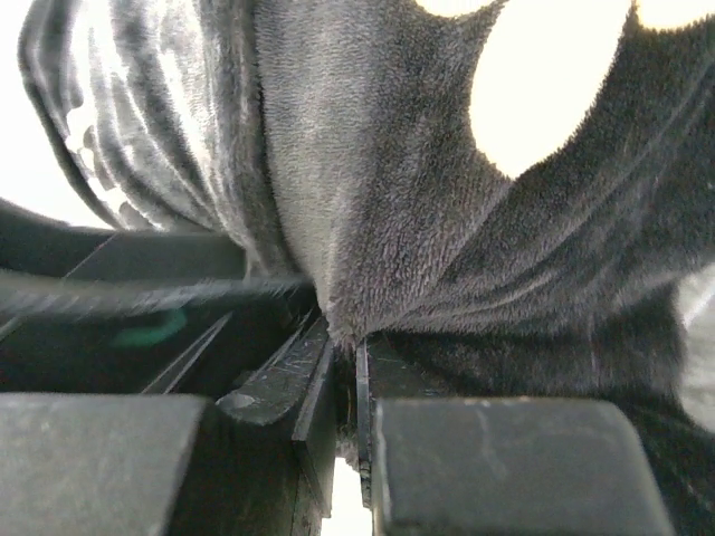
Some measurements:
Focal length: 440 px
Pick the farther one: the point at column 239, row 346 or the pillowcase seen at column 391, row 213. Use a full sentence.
Of the point at column 239, row 346 and the pillowcase seen at column 391, row 213, the more remote from the camera is the point at column 239, row 346.

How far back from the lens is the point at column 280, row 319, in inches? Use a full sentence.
Measured from the camera, the point at column 280, row 319 is 5.7 in away.

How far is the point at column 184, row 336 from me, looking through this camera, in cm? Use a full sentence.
Looking through the camera, the point at column 184, row 336 is about 12.8 cm away.

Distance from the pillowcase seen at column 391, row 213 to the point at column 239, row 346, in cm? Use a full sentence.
The point at column 239, row 346 and the pillowcase seen at column 391, row 213 are 6.8 cm apart.

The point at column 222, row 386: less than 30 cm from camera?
Yes

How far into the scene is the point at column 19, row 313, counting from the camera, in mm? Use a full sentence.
Relative to the camera, the point at column 19, row 313 sits at a depth of 109 mm.

